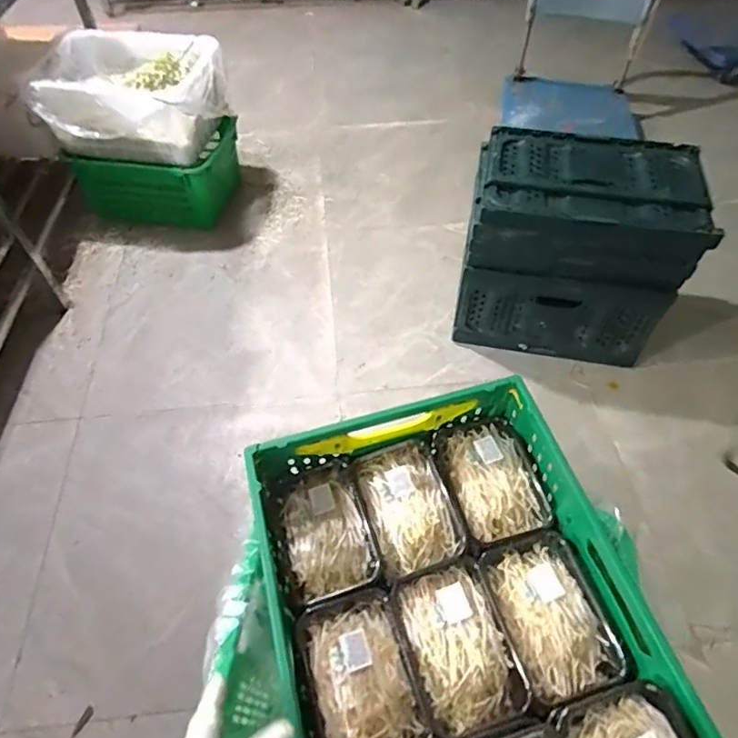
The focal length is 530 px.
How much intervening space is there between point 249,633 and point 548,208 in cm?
120.3

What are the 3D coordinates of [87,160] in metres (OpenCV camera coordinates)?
(-1.051, -0.781, 1.975)

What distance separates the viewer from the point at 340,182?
2403 mm

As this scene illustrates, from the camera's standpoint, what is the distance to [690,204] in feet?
4.478

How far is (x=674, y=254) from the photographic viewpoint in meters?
1.348

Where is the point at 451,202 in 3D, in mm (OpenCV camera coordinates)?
(350, -709, 2224)

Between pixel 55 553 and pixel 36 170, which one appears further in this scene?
pixel 36 170

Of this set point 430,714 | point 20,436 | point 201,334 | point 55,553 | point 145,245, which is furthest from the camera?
point 145,245

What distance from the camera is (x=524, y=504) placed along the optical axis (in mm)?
739

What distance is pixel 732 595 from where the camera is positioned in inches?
53.75

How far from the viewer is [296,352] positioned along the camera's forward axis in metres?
1.783

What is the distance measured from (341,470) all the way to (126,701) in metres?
0.910

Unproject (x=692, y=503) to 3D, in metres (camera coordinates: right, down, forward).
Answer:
(0.890, 0.371, 1.449)

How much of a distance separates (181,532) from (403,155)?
1.824 m

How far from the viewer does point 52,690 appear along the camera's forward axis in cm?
123.1

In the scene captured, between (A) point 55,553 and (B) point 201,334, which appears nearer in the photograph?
(A) point 55,553

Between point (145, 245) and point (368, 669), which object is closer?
point (368, 669)

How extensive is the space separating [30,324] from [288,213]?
1.077m

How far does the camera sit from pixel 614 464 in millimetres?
1559

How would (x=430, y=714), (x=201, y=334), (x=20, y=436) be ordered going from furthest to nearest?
1. (x=201, y=334)
2. (x=20, y=436)
3. (x=430, y=714)

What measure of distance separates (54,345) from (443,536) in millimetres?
1636

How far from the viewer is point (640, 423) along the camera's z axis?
5.158 feet

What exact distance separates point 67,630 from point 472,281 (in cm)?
140.6
